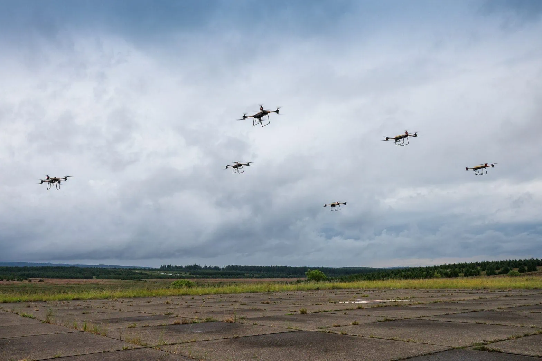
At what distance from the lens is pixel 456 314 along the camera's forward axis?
15258 millimetres

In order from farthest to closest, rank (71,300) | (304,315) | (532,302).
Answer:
(71,300) > (532,302) > (304,315)

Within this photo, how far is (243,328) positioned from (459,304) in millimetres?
12819

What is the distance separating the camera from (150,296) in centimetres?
3453

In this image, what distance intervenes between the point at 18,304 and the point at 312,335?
78.0ft

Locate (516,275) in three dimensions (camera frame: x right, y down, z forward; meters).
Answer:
(39.18, 15.17, 62.09)

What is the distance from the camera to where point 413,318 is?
13945 mm

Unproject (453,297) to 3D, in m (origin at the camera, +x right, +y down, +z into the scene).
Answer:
(12.00, 7.69, 25.61)

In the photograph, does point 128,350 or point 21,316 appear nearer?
point 128,350

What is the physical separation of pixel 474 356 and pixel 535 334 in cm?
411

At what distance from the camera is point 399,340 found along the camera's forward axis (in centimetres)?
932

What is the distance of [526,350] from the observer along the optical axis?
26.3 ft

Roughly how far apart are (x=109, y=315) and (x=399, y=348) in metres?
13.5

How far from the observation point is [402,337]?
9.91m

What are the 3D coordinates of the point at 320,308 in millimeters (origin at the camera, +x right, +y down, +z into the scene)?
(2450, 6308, 19250)

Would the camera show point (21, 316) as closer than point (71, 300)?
Yes

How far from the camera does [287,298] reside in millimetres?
28453

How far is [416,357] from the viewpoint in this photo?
7.44m

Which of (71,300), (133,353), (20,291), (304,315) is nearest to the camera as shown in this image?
(133,353)

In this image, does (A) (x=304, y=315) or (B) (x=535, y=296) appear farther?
(B) (x=535, y=296)

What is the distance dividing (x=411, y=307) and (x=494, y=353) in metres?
11.7

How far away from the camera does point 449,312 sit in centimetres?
1593

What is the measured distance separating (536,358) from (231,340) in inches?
258
